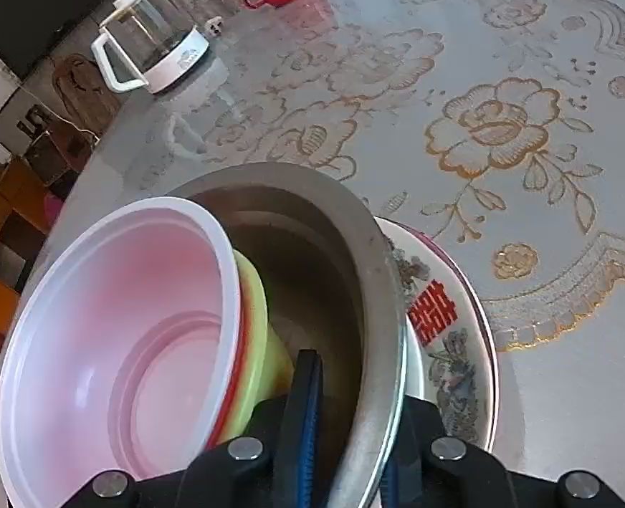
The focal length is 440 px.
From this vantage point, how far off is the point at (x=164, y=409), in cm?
15.3 centimeters
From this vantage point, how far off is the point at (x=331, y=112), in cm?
35.6 centimeters
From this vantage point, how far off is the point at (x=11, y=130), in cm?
239.1 centimeters
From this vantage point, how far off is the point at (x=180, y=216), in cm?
14.0 centimeters
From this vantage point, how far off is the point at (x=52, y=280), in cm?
15.6 centimeters
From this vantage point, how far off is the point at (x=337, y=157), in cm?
31.3 centimeters
